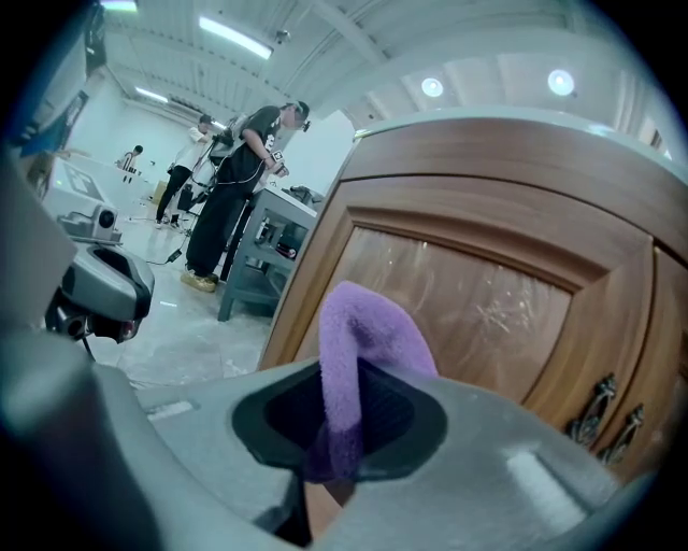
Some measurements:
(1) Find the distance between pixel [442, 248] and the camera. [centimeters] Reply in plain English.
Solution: Approximately 9.9 centimeters.
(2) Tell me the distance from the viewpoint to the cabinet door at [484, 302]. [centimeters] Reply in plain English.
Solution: I'd estimate 7.7 centimeters.
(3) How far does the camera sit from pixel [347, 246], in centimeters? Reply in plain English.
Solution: Depth: 15.6 centimeters.
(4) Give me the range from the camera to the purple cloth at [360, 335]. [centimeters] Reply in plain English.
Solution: It's 9.0 centimeters away.
